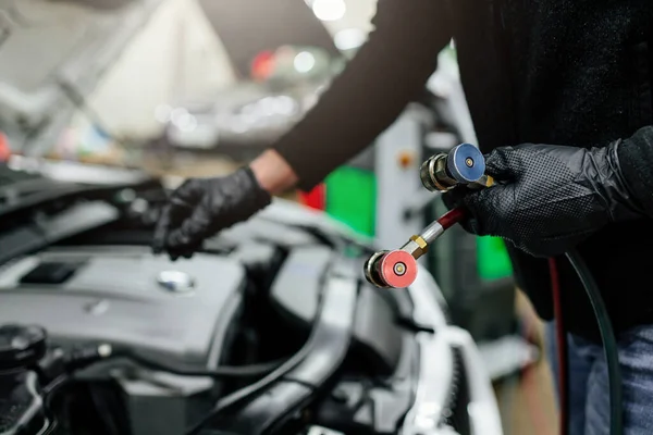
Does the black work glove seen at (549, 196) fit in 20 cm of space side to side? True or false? true
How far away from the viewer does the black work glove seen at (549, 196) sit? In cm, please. 81.6 cm
